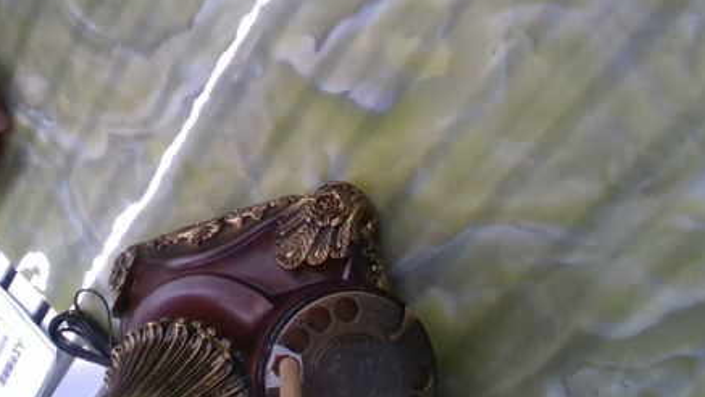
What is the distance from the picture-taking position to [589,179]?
1.192 ft

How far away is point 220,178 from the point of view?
17.82 inches

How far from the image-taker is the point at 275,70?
0.425 metres

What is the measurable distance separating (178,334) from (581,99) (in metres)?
0.225

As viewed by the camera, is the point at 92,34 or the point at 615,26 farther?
the point at 92,34

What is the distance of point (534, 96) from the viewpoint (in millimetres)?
368

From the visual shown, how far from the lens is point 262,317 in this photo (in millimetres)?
360

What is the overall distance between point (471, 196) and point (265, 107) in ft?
0.438

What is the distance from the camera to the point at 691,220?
348 millimetres

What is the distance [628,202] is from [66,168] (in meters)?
0.364

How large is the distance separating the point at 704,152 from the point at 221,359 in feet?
0.788

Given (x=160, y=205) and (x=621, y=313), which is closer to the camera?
(x=621, y=313)

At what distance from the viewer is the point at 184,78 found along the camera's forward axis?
0.452 meters

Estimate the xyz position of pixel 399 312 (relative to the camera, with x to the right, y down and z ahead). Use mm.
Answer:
(22, 54, 344)

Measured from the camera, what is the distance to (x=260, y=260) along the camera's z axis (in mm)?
383

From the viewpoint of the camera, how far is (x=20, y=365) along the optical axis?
0.557m

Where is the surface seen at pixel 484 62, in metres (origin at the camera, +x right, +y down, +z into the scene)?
(0.066, -0.069, 0.375)

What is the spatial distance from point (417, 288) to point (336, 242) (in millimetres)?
61

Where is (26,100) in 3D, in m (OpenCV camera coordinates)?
(-0.233, -0.070, 0.511)

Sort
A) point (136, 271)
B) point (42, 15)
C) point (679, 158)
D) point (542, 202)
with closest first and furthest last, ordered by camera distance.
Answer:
point (679, 158), point (542, 202), point (136, 271), point (42, 15)

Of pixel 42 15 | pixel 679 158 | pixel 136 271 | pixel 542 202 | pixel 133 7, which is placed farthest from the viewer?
pixel 42 15

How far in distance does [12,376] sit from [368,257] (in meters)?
0.347

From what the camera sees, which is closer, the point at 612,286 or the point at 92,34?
the point at 612,286
